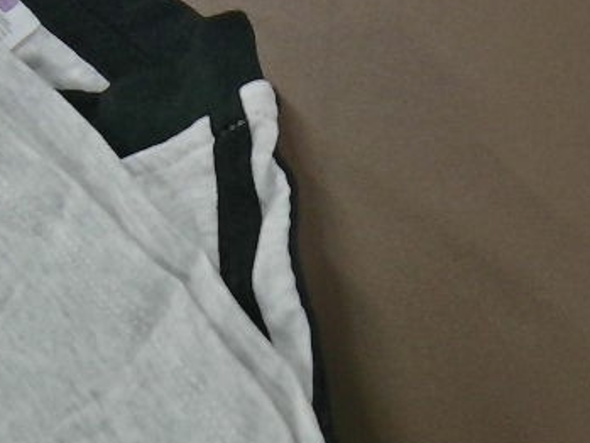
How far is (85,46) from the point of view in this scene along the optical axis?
0.720ft

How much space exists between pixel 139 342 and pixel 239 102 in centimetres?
6.8

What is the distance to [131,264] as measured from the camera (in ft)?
0.657

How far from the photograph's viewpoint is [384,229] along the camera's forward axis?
200mm

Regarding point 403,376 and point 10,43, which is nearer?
point 403,376

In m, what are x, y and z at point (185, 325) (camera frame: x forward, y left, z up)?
(0.195, 0.028, -0.026)

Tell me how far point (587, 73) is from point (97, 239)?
0.129 metres

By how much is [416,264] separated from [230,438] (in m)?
0.063

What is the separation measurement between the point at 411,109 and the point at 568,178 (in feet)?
0.137

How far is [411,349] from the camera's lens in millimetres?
194

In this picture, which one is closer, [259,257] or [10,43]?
[259,257]

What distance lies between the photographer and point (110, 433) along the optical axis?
0.636 feet

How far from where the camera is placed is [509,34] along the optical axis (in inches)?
7.99

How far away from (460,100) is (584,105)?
29 millimetres

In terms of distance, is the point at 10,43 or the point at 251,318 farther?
the point at 10,43

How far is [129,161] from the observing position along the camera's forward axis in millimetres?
211

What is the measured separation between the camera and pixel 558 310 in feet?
0.625

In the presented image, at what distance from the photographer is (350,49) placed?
208 millimetres

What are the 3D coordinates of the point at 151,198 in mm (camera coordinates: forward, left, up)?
(208, 38, 6)

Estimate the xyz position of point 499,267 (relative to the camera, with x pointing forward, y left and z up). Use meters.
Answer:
(0.194, -0.050, -0.012)

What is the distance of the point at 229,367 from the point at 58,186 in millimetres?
68
